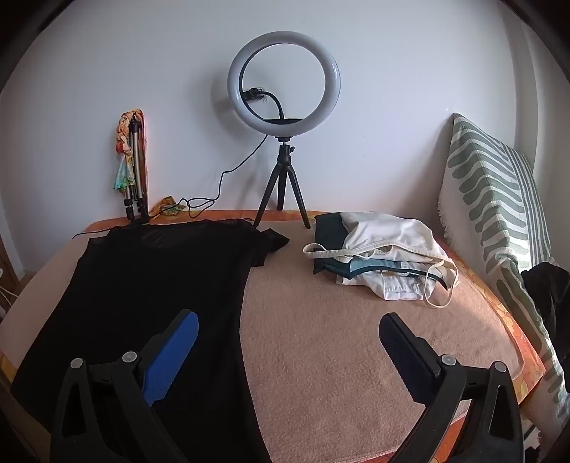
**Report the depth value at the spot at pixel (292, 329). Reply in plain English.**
Depth: 272mm.

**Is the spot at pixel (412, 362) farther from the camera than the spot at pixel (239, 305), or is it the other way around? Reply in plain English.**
That's the spot at pixel (239, 305).

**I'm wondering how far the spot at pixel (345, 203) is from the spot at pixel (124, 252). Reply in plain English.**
Roughly 616mm in a straight line.

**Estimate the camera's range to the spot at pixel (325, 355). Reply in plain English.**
Its depth is about 238mm.

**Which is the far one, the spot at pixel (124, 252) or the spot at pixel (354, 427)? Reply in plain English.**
The spot at pixel (124, 252) lies farther out.

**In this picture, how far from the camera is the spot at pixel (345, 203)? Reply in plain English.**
I'd estimate 653mm.

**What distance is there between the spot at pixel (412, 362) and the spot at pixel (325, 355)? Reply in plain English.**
I'd say 187mm.

